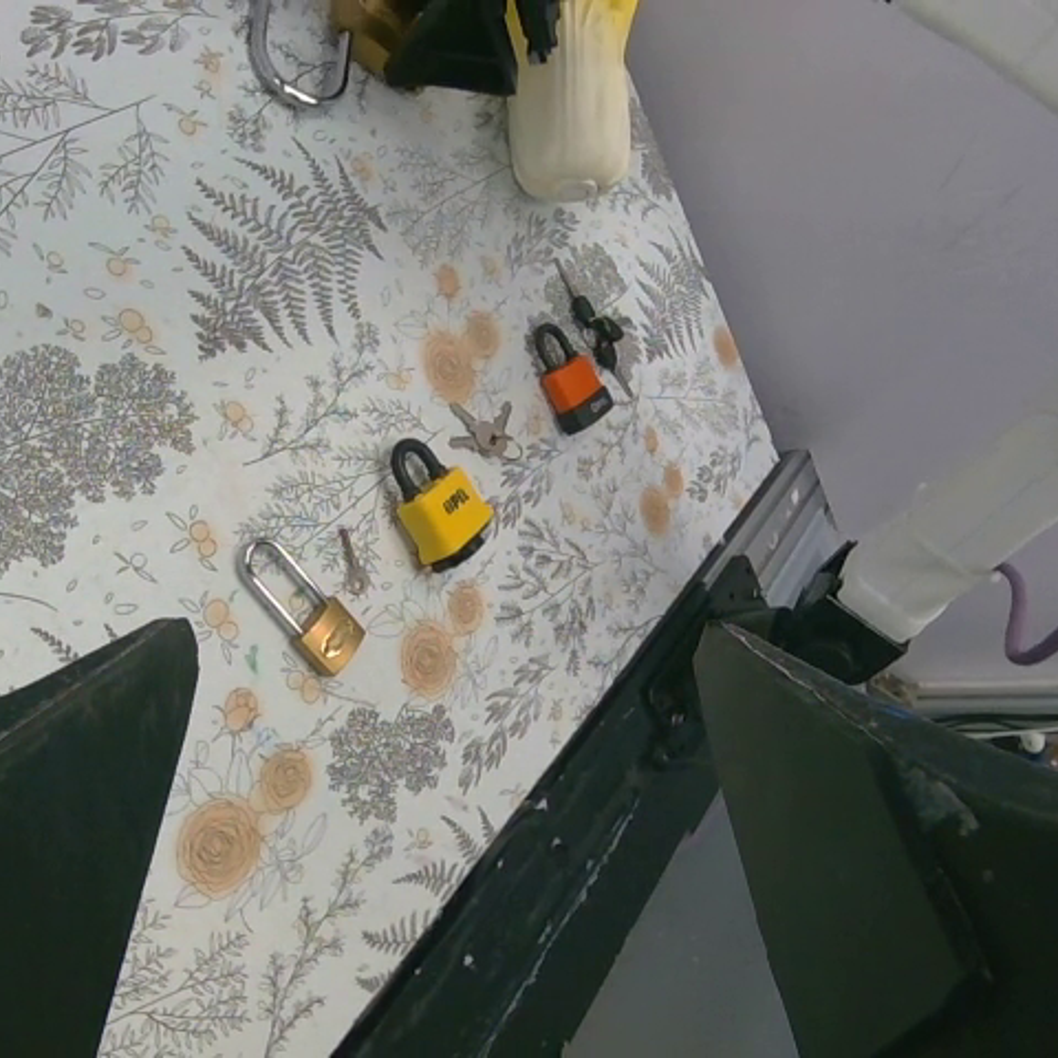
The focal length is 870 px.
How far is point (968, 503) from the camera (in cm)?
48.4
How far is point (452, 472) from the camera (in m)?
0.467
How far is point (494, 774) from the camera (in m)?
0.488
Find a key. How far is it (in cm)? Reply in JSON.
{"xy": [355, 578], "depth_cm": 43.9}
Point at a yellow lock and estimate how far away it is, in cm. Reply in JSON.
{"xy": [444, 516], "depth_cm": 45.1}
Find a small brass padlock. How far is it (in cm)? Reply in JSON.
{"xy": [327, 640], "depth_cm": 40.8}
